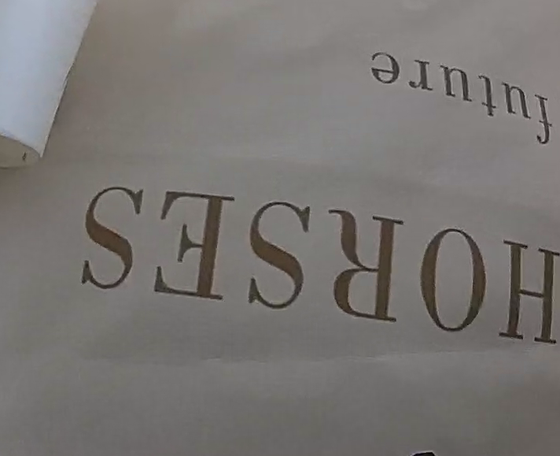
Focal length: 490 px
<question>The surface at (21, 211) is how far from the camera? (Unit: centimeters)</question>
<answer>12.6 centimeters.</answer>
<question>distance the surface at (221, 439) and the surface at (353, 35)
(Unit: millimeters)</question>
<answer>128 millimeters.</answer>
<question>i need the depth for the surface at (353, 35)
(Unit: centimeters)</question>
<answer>14.8 centimeters.</answer>
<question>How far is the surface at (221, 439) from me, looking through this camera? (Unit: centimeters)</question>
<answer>11.6 centimeters.</answer>
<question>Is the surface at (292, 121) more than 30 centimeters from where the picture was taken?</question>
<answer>Nope.</answer>
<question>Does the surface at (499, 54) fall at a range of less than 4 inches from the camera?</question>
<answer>Nope.</answer>
